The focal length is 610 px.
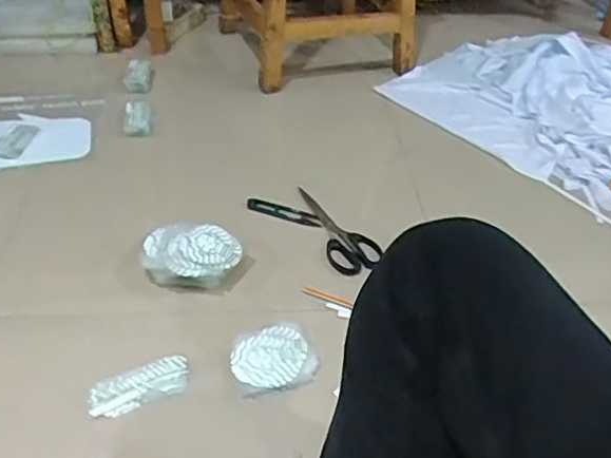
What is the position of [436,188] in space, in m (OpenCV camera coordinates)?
(0.214, -0.066, 1.001)

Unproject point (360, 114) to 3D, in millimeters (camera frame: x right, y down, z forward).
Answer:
(98, -204, 1091)

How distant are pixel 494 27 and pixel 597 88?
0.491 meters

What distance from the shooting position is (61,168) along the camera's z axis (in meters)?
0.949

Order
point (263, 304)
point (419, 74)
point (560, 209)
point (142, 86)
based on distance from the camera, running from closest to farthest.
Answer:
point (263, 304) < point (560, 209) < point (142, 86) < point (419, 74)

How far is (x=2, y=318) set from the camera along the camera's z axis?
72.7 centimetres

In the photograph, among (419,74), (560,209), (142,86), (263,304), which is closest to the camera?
(263,304)

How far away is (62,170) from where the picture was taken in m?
0.943

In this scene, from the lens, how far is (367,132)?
1069 millimetres

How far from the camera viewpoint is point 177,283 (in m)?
0.775

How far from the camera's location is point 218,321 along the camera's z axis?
0.749 meters

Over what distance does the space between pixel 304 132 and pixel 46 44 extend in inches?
20.56

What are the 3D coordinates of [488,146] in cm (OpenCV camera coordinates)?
(31.5, -14.3, 105.6)

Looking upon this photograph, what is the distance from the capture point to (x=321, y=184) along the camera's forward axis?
1.187m

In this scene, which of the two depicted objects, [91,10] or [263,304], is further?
[91,10]

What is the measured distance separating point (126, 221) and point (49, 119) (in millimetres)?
286

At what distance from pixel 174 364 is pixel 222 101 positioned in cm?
65.5

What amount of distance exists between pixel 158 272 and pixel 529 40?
0.905 metres

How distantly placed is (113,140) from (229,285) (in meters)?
0.364

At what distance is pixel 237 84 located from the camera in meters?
1.194

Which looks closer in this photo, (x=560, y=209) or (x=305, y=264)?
(x=305, y=264)

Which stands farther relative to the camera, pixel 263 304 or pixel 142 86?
pixel 142 86

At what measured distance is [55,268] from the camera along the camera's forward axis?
2.625 ft
